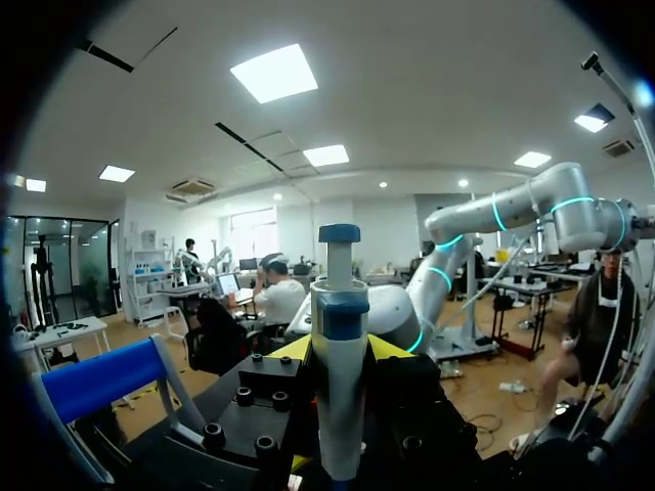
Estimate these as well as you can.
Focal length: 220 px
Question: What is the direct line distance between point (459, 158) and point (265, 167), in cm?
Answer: About 325.6 cm, straight-line.

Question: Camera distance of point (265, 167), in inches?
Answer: 126.7 in, roughly.

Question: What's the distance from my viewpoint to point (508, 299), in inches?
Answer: It's about 120.5 in away.

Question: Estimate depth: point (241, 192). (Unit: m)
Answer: It's about 4.029 m away.

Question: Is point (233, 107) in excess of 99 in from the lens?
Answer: No.

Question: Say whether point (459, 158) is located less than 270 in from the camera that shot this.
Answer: Yes.

